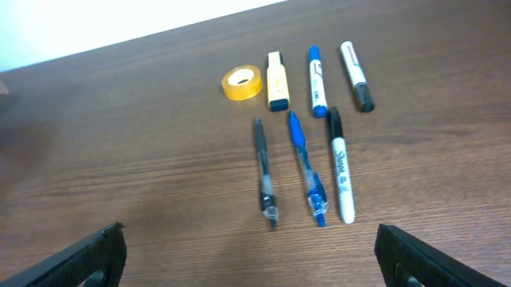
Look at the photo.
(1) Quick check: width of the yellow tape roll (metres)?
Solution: 0.054 m
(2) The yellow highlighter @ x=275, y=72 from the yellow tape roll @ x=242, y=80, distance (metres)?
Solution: 0.048 m
